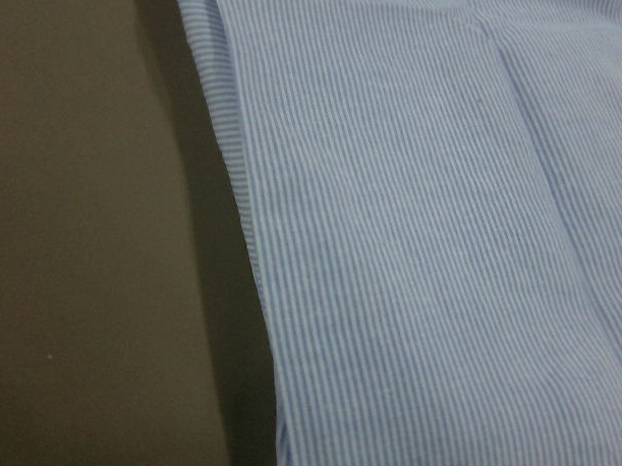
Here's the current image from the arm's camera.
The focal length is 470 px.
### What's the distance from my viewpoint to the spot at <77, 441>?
15 centimetres

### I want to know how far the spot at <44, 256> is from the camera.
16 centimetres

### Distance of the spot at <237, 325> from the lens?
17 centimetres

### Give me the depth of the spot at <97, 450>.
15 centimetres

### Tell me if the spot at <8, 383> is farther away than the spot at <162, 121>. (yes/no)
no

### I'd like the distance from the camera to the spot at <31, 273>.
16 centimetres

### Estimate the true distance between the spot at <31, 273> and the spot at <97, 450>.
6 centimetres

